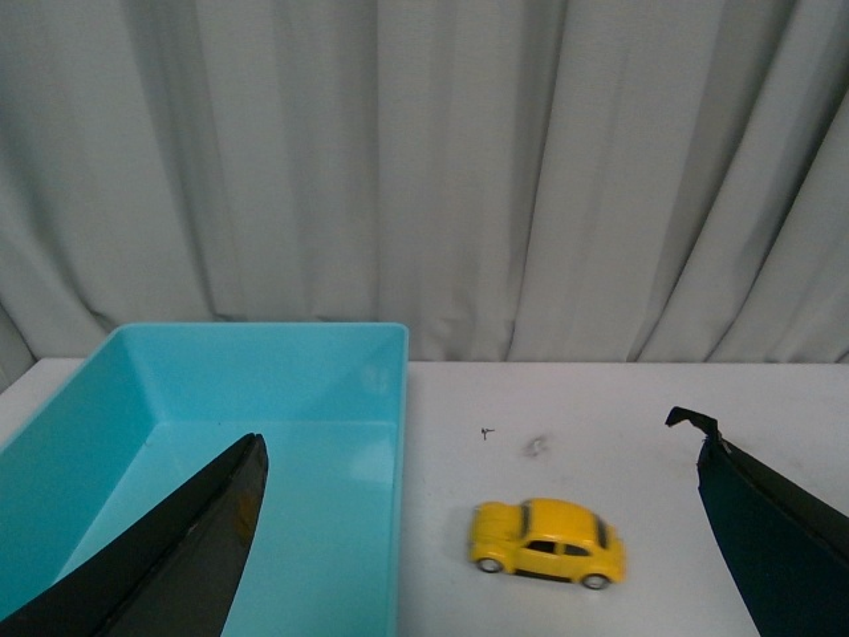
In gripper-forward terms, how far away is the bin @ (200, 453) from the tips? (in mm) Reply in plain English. To be level with the bin @ (200, 453), the gripper must still advance 260 millimeters.
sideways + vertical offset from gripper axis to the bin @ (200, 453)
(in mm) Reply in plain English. In gripper coordinates, pointing the fingers straight at the bin @ (200, 453) calls for a shift of 200 millimeters left and 251 millimeters down.
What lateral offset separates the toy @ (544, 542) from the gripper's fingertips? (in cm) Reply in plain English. In the left-right direction, the toy @ (544, 542) is displaced from the claw by 7.1 centimeters right.
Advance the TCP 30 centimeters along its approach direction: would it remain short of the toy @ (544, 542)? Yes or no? no
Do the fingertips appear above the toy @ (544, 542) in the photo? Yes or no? Yes.
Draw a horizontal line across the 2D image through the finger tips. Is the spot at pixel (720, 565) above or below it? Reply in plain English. The spot at pixel (720, 565) appears below the finger tips in the 2D image.
